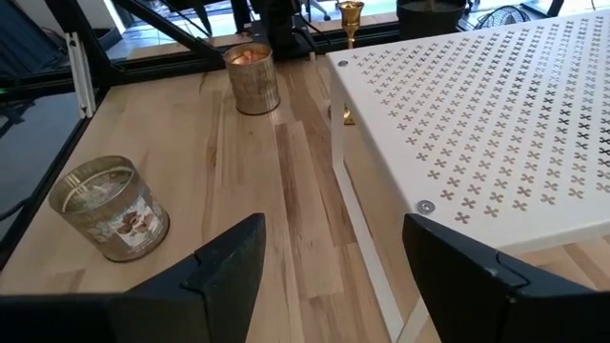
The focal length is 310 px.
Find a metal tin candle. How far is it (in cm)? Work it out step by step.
Location: (102, 199)
Endpoints: (75, 168), (154, 247)
Span in pixels = √((154 − 75)² + (247 − 168)²) = 112 px
Actual span ≈ 11.4 cm
Distance = focal length × actual span / span in pixels = 310 × 11.4 / 112 = 31.6 cm
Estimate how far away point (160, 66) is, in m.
0.638
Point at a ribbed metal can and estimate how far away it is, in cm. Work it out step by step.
Location: (249, 57)
Endpoints: (244, 43), (263, 112)
Span in pixels = √((263 − 244)² + (112 − 43)²) = 72 px
Actual span ≈ 11.5 cm
Distance = focal length × actual span / span in pixels = 310 × 11.5 / 72 = 49.5 cm
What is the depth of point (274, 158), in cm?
43.2
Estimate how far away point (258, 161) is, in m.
0.430
